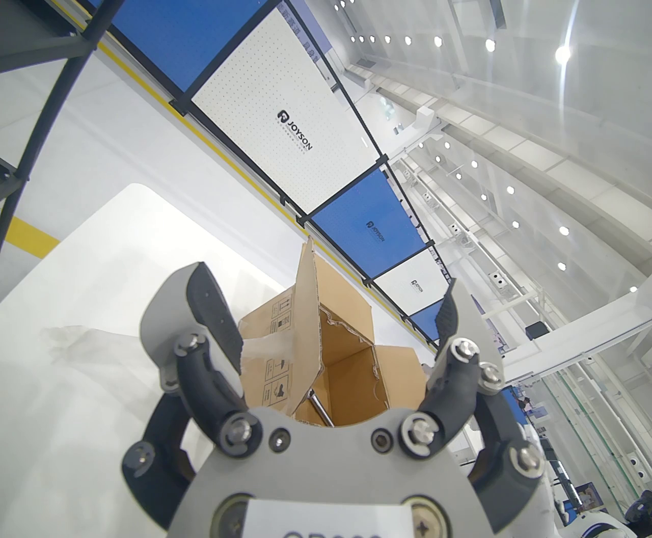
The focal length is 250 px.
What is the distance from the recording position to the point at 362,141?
226.4 centimetres

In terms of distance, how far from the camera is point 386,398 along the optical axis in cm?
53.8

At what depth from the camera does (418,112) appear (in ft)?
21.82

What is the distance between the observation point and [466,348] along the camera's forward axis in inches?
3.19

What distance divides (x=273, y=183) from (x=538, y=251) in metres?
6.73

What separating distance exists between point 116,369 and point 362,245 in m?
2.91

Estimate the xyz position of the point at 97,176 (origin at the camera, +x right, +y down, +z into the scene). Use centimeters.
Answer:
(-108.4, -43.0, 105.7)

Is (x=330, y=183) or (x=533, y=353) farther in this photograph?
(x=533, y=353)

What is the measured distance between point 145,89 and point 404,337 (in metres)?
4.06

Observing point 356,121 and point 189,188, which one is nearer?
point 189,188

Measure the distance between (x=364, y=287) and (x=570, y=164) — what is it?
17.313 feet

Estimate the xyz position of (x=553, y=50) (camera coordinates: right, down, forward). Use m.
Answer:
(3.863, -3.817, 3.673)

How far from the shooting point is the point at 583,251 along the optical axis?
16.023 ft

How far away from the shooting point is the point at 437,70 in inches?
243.68

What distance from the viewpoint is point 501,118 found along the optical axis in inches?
215.04

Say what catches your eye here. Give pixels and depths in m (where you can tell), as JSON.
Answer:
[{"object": "box", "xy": [351, 377], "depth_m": 0.623}, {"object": "crumpled clear plastic scrap", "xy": [82, 340]}]

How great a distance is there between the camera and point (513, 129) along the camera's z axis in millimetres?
5379

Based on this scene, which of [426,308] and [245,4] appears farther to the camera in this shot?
[426,308]
